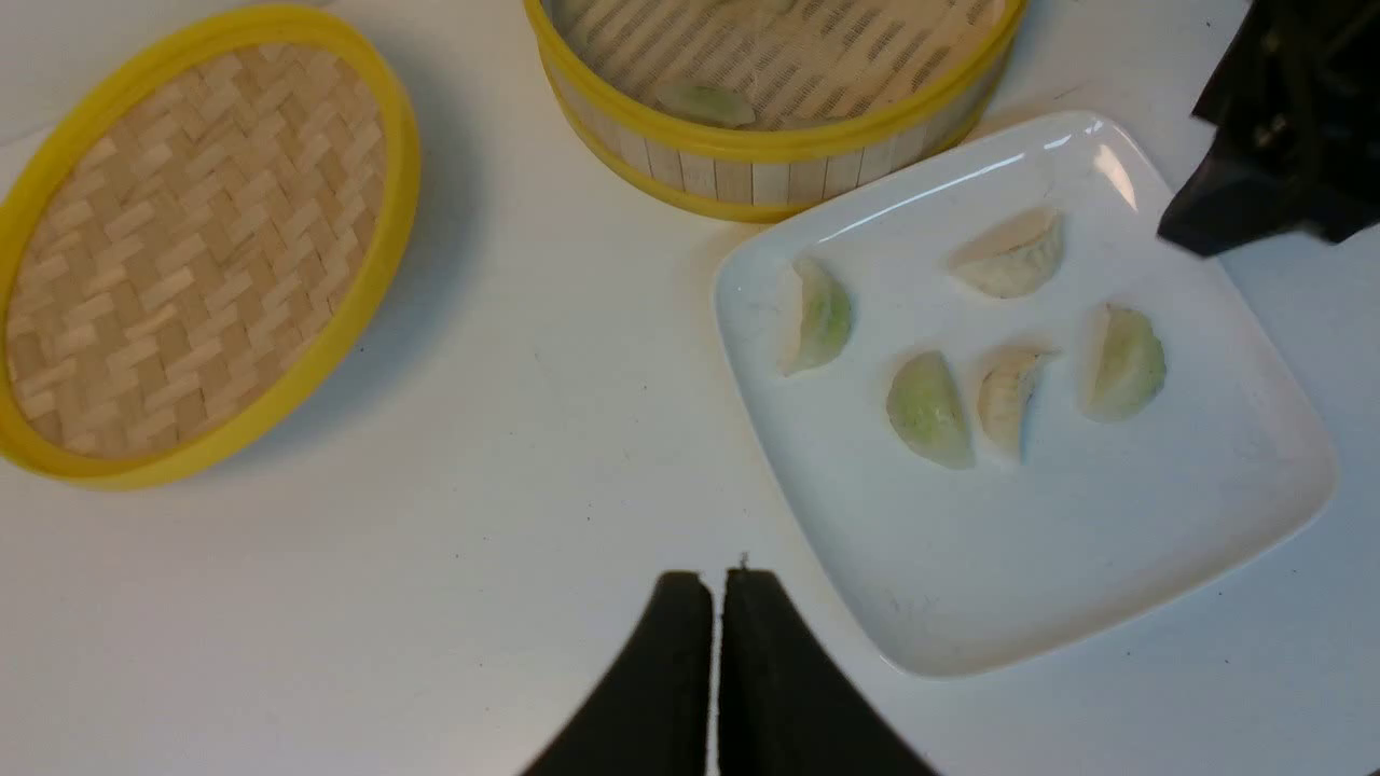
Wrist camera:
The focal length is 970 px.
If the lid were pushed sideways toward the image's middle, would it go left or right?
Right

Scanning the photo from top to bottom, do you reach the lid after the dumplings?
No

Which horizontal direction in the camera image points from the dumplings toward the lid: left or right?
Left

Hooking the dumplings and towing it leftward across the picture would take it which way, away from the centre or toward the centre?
Toward the centre

